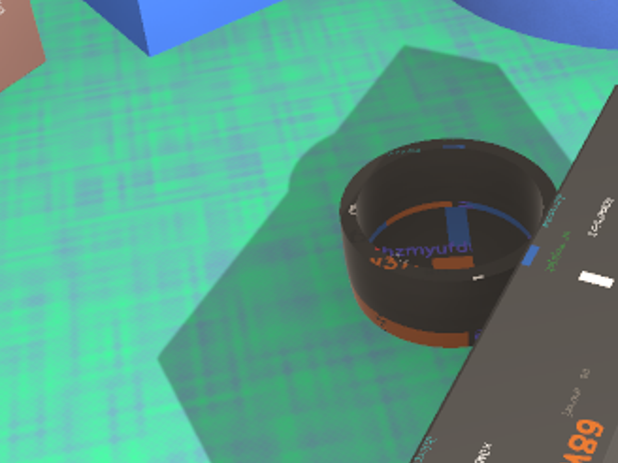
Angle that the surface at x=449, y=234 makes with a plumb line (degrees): 90°
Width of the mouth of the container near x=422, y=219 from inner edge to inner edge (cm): 4.5 centimeters
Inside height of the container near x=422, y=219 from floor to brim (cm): 1.9 centimeters
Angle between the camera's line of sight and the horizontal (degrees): 41°
